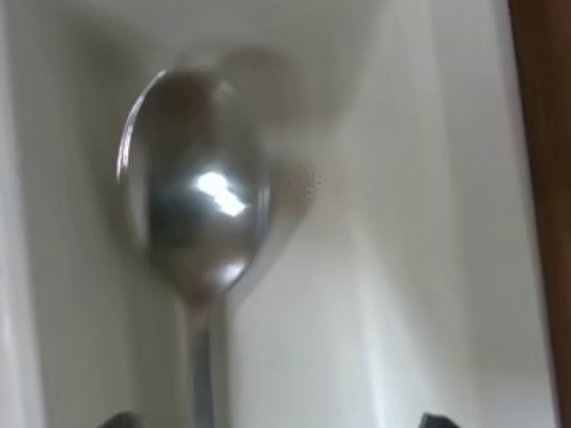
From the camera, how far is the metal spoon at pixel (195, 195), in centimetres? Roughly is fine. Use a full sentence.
The depth of the metal spoon at pixel (195, 195) is 16 centimetres.
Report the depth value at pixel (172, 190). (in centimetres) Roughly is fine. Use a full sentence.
The camera is separated from pixel (172, 190) by 16 centimetres.
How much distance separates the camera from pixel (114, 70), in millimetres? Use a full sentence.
The range from the camera to pixel (114, 70) is 158 millimetres.
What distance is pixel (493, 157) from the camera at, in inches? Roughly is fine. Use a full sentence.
Pixel (493, 157) has a depth from the camera of 5 inches.
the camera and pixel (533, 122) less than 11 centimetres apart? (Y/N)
N
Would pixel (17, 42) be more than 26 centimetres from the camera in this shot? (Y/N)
N
